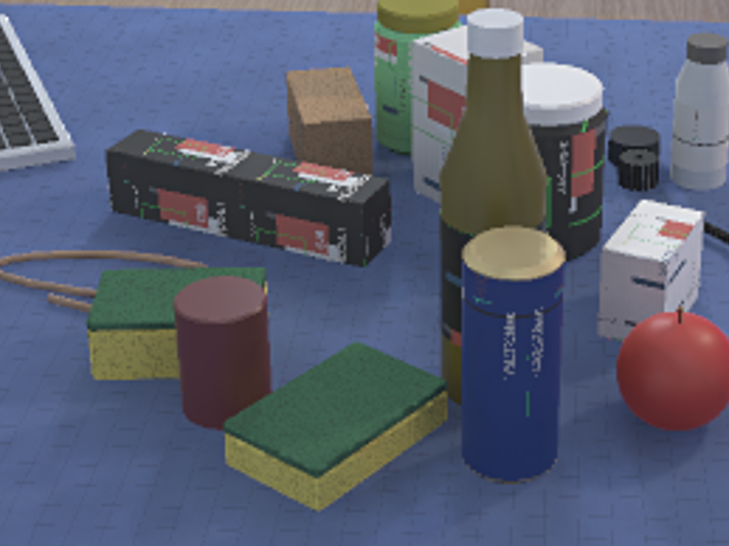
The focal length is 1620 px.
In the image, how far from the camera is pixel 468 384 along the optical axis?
34.09 inches

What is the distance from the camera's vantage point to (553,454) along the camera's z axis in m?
0.89

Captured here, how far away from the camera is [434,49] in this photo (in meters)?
1.12

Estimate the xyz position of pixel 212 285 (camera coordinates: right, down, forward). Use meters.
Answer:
(-0.085, 0.007, 0.937)

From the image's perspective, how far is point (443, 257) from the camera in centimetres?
92.0

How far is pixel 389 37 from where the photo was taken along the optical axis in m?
1.20

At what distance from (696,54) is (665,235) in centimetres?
20.7

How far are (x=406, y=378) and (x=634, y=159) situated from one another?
1.127 ft

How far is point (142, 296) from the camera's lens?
0.99 meters

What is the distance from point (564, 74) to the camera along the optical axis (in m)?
1.08

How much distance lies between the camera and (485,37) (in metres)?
0.85

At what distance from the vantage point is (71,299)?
1.06 metres

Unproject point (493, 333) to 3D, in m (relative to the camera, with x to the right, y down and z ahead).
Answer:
(0.067, 0.031, 0.836)

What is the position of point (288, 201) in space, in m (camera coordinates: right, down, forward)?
(-0.050, -0.049, 1.101)

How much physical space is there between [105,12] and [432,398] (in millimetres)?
745
